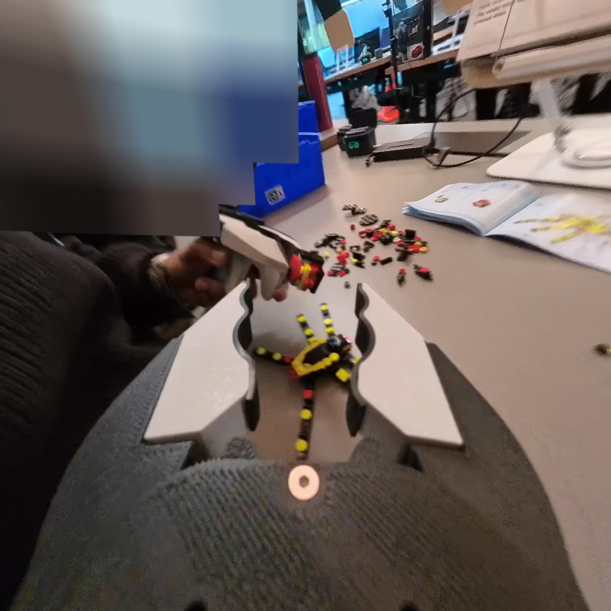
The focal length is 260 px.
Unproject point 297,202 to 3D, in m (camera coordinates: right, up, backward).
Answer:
(-0.018, 0.241, -0.598)

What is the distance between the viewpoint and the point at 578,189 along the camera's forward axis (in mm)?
325

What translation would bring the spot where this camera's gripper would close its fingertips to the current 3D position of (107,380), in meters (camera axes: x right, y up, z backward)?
(-0.158, -0.074, -0.052)

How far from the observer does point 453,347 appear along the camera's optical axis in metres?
0.23

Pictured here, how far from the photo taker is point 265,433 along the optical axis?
224 mm

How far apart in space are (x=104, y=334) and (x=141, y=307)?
0.08 m

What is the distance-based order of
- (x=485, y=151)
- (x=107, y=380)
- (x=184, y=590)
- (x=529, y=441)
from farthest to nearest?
(x=485, y=151)
(x=107, y=380)
(x=529, y=441)
(x=184, y=590)

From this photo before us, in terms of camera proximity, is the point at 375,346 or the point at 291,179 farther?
the point at 291,179

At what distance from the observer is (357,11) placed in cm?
466.7

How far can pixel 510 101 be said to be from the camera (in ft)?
4.64

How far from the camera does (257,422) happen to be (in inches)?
9.23

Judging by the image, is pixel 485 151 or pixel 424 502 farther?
pixel 485 151

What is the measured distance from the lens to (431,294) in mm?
276

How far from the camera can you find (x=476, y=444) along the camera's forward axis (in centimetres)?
6.0

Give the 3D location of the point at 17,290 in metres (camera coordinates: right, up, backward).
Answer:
(-0.178, 0.009, -0.159)

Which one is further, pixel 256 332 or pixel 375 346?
pixel 256 332

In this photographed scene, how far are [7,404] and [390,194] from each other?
0.53 m

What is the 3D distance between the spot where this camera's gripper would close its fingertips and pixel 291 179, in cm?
50.9

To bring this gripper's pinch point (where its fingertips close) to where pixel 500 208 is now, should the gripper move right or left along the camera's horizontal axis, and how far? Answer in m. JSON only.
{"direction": "right", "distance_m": 0.246}

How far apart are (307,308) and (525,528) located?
282 mm

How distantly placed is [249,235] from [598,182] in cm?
43.2

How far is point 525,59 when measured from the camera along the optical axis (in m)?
0.29

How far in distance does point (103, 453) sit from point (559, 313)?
0.31m

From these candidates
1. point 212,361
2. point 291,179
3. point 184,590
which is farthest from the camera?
point 291,179

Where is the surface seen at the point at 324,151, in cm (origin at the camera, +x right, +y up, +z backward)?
(6.2, 51.3, -85.4)

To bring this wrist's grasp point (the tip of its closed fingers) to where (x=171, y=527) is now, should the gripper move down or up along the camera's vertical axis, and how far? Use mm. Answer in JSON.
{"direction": "down", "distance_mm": 53}

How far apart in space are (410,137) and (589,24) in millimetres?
457
